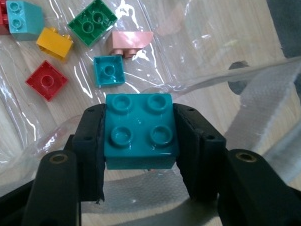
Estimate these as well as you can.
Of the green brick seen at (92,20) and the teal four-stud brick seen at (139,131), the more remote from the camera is the green brick.
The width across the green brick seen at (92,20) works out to 4.6 centimetres.
